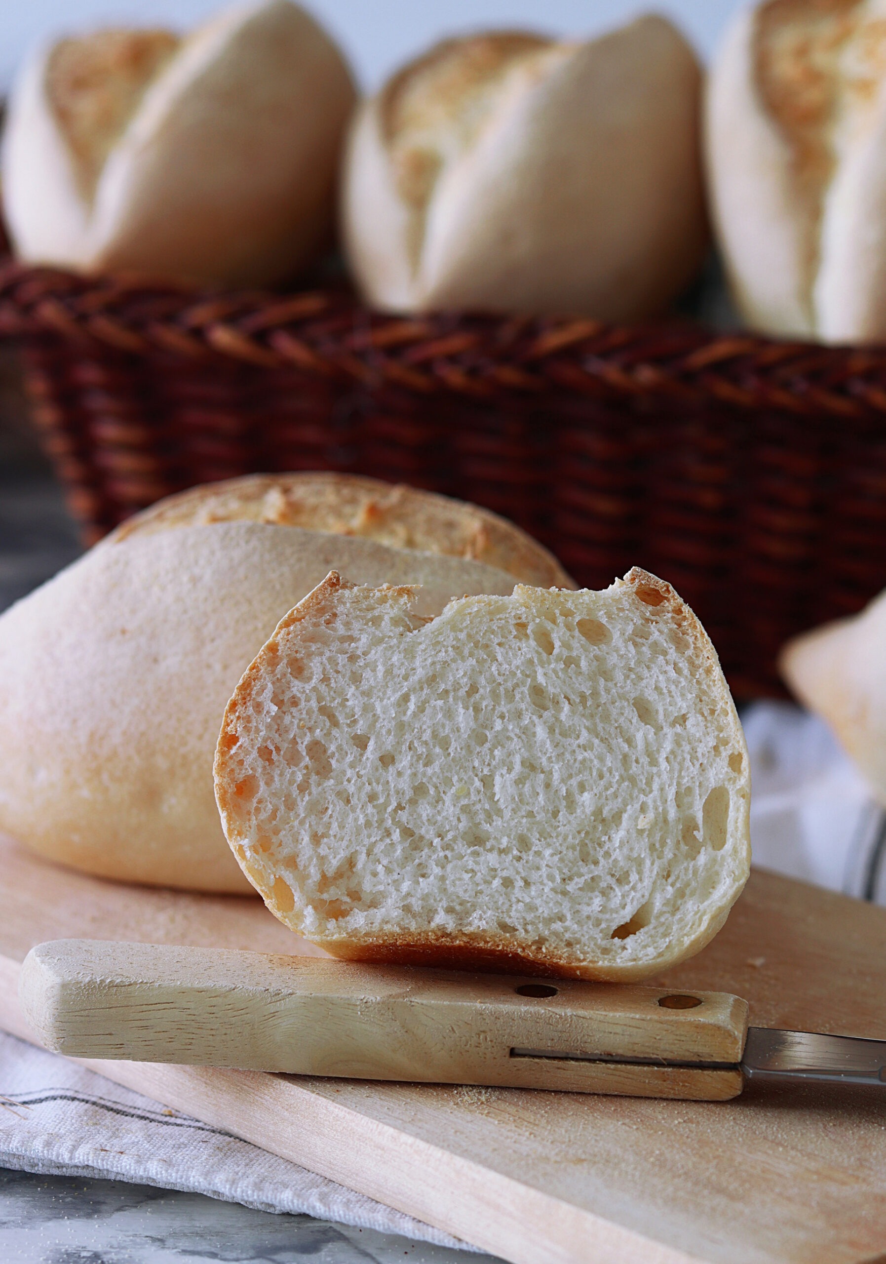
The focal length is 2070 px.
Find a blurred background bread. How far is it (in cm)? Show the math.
Location: (530, 176)
Edge pixels: (343, 214), (697, 143)
Size in pixels = √((697 - 343)² + (214 - 143)²) = 361 px
Real size ≈ 8.2 cm
Distance from the camera = focal length × real size / size in pixels = 2070 × 8.2 / 361 = 47.0 cm
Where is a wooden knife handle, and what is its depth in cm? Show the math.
Location: (378, 1020)
Edge pixels: (19, 990), (742, 1046)
Size in pixels = √((742 - 19)² + (1046 - 990)²) = 725 px
Real size ≈ 10.4 cm
Distance from the camera = focal length × real size / size in pixels = 2070 × 10.4 / 725 = 29.7 cm
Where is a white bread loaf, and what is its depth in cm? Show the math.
Location: (492, 777)
Edge pixels: (219, 759), (746, 800)
Size in pixels = √((746 - 219)² + (800 - 759)²) = 529 px
Real size ≈ 7.7 cm
Distance from the camera = focal length × real size / size in pixels = 2070 × 7.7 / 529 = 30.1 cm
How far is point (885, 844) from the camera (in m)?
0.40
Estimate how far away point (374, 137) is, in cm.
48.4
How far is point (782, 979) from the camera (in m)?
0.34
